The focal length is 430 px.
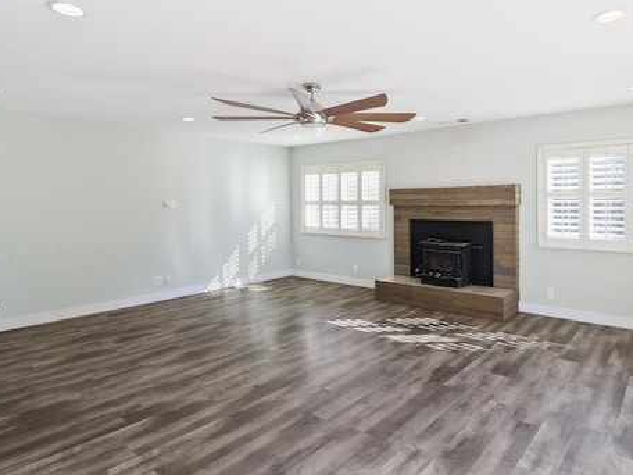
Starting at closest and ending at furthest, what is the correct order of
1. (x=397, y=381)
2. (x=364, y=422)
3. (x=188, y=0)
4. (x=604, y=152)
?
(x=188, y=0)
(x=364, y=422)
(x=397, y=381)
(x=604, y=152)

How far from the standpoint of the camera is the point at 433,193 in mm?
5991

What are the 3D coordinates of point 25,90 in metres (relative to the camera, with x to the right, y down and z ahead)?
(-2.76, -1.41, 4.33)

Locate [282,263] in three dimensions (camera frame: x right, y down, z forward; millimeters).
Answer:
(-623, 482, 8359)

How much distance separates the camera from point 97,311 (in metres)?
6.07

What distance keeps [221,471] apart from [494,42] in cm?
313

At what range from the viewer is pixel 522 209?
5214mm

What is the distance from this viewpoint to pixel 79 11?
2.49m

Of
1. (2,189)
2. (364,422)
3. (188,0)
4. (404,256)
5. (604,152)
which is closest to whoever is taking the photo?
(188,0)

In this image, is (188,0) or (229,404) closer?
(188,0)

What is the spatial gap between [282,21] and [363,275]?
521 centimetres

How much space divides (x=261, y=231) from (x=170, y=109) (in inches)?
131

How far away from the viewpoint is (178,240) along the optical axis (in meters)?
6.83

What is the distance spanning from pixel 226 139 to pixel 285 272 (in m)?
2.76

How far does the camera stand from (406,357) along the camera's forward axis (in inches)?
155

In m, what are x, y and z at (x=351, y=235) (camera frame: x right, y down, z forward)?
(0.63, -0.04, 7.33)

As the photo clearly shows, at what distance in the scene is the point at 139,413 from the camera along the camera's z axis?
3.16 m

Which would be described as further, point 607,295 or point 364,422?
point 607,295

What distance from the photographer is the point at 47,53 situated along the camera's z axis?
127 inches

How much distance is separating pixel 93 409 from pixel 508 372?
3197mm

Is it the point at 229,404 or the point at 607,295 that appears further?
the point at 607,295

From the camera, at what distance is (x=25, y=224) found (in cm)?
548

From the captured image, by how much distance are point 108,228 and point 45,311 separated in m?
1.24
